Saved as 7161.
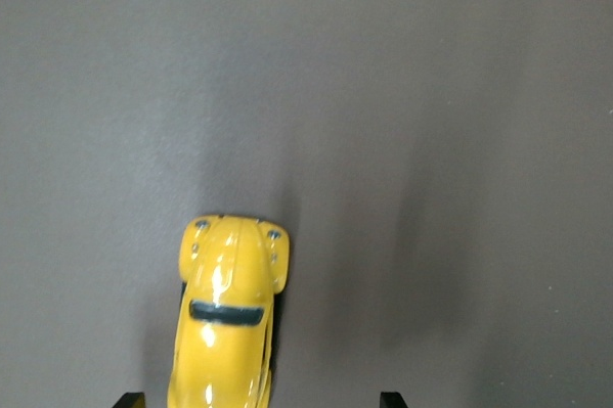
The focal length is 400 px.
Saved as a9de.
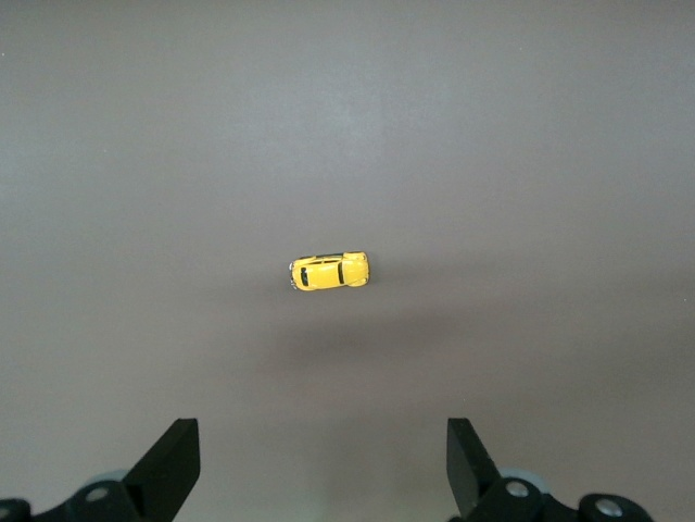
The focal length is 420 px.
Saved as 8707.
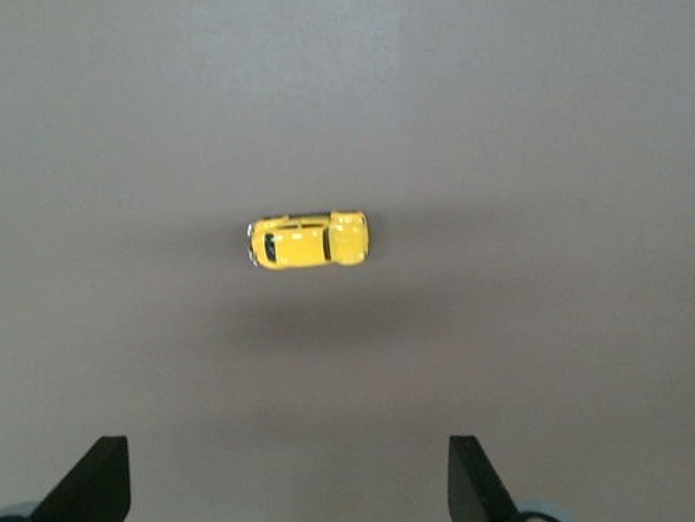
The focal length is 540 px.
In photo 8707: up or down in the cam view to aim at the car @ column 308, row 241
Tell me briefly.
Up, toward the car @ column 308, row 241.
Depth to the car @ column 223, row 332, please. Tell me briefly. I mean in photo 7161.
It's about 16.3 centimeters away.
